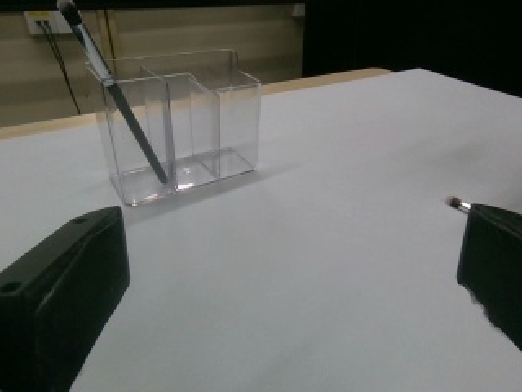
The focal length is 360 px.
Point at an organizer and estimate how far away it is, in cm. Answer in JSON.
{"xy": [191, 95], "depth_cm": 26.5}
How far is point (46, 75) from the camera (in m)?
1.277
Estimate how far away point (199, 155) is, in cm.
29.6
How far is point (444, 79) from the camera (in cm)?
64.1
